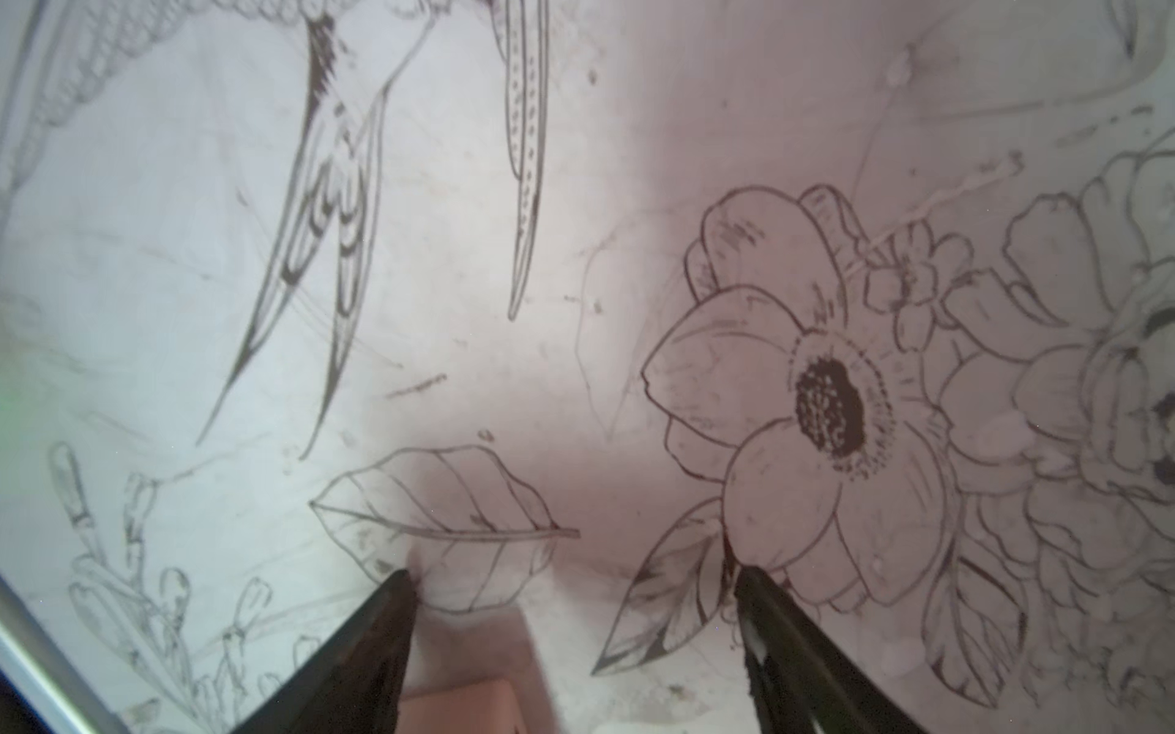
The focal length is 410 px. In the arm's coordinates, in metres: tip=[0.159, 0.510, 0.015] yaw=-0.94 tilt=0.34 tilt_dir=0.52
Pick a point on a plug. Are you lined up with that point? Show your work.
Plug: pixel (463, 704)
Spot straight below the gripper: (581, 585)
Offset right in the image: about -0.027 m
Offset up in the image: about -0.026 m
Image right, in the arm's axes = (cos(yaw), sin(yaw)) = (cos(-0.94), sin(-0.94)) = (0.590, -0.808)
Image up, in the arm's axes = (-sin(yaw), cos(yaw)) = (0.808, 0.590)
Move = offset right * image right + offset up * image up = -0.027 * (0.590, -0.808) + (-0.026) * (0.808, 0.590) = (-0.037, 0.006) m
Target = tip + move = (0.159, 0.510) + (-0.037, 0.006) = (0.122, 0.516) m
Distance to move = sqrt((-0.037)^2 + 0.006^2) = 0.037 m
Lined up (within 0.02 m)? 0.037 >= 0.02, so no
